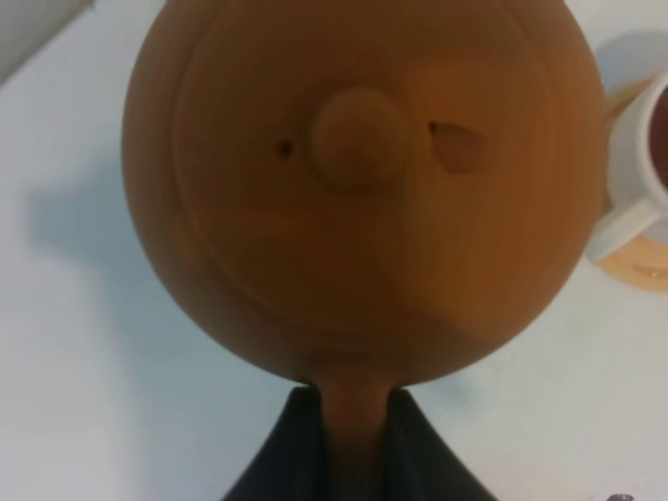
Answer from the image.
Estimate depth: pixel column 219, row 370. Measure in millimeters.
I'd estimate 234 mm.
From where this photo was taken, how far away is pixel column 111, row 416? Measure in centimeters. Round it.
24 cm or so.
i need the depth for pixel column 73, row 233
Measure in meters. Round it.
The camera is 0.24 m from pixel column 73, row 233.
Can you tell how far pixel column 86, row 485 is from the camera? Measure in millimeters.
236 mm or so.
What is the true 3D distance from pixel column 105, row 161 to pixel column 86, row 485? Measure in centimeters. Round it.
Close to 12 cm.
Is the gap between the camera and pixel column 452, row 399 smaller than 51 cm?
yes
